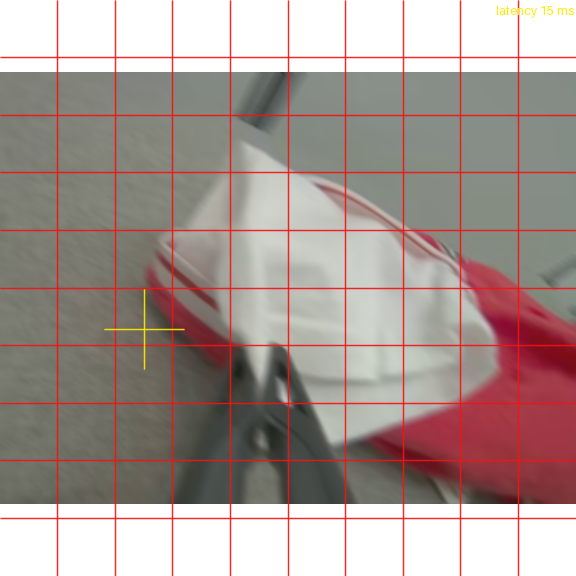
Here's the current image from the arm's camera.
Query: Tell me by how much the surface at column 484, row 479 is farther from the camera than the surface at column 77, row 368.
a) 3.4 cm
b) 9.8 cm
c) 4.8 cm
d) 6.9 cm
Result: a
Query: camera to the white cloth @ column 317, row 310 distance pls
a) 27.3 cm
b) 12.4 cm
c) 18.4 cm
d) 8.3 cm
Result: b
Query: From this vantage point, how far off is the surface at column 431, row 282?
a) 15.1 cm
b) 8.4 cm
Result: a
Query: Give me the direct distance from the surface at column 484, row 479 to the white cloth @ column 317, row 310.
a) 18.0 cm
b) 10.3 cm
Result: b
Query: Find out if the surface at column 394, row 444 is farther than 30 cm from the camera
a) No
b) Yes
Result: a
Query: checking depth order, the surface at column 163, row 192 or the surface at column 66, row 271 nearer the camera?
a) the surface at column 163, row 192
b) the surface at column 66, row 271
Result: b
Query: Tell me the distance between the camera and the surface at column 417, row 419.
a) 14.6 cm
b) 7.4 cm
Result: a
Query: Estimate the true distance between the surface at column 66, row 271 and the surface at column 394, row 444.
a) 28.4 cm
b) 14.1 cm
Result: b
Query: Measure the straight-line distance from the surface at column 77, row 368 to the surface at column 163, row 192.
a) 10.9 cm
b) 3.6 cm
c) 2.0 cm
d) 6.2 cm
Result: a
